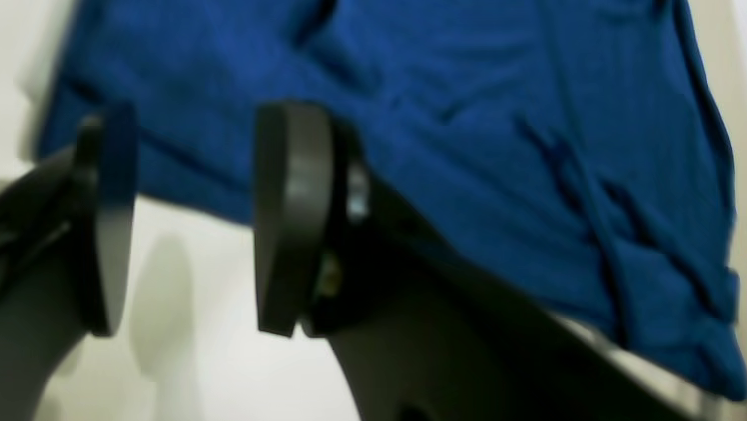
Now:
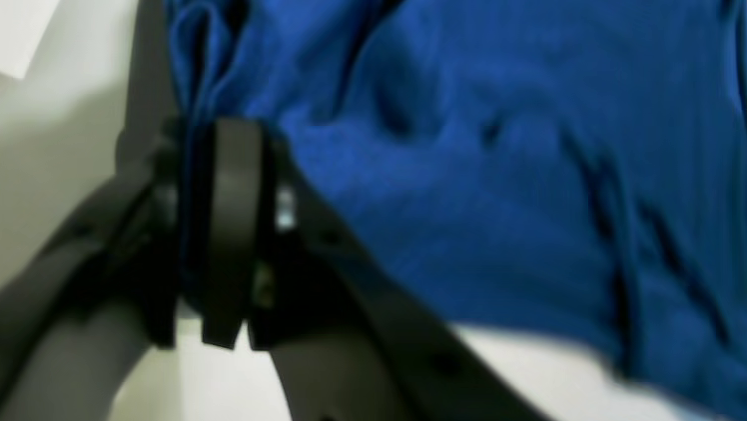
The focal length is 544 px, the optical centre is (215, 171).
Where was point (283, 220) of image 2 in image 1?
on the gripper
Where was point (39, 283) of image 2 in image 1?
on the gripper
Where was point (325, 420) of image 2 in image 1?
on the gripper
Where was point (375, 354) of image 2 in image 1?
on the gripper
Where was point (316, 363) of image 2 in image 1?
on the gripper
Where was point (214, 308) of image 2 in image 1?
on the gripper
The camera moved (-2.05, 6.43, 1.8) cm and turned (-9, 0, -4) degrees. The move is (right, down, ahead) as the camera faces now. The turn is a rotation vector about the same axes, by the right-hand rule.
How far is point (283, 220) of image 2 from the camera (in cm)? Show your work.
In image 1: it moves with the camera, so can't triangulate
Estimated depth ≈ 8.9 cm
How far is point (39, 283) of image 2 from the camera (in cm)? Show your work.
In image 1: it moves with the camera, so can't triangulate
Estimated depth ≈ 7.2 cm
